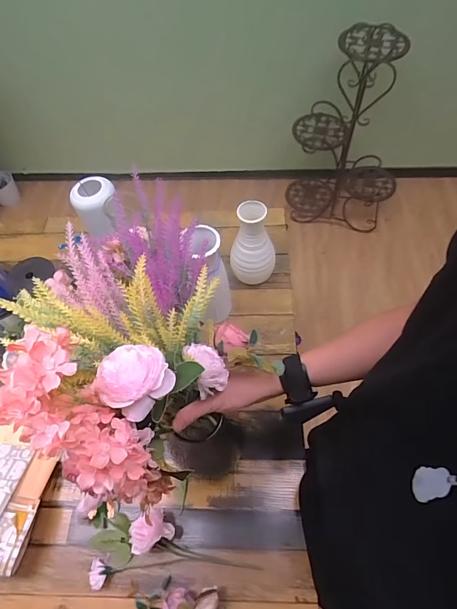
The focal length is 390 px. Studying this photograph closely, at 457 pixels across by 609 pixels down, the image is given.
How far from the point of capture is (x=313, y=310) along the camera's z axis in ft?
5.589

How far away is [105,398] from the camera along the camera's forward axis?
340mm

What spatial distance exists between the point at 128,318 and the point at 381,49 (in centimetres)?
139.5

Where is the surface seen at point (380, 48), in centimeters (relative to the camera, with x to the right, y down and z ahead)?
(51.8, -87.2, 132.0)

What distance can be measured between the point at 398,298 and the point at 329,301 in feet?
0.969

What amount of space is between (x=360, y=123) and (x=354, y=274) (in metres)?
0.645

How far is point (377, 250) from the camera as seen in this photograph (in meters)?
1.848

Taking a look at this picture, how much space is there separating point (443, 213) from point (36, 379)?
6.632 ft

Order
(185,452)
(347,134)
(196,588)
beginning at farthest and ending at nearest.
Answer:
1. (347,134)
2. (196,588)
3. (185,452)

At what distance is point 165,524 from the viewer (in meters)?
0.615

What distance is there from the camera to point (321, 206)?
79.88 inches

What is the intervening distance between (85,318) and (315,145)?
1467 millimetres

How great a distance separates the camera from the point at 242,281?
2.953 feet

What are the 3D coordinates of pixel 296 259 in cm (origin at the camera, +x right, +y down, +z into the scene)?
(33.2, -22.0, 189.2)

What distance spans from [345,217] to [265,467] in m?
1.508

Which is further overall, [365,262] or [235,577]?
[365,262]

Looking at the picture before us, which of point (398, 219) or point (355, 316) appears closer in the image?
point (355, 316)

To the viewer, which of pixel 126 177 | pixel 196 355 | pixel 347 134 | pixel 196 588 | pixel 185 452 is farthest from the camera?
pixel 126 177

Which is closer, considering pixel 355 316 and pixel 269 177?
pixel 355 316

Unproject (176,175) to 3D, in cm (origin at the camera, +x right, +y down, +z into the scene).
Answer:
(-28.8, -70.9, 212.7)

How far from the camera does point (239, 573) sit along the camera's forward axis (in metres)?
0.620

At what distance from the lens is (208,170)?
2164 mm

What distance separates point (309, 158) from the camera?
2071 mm
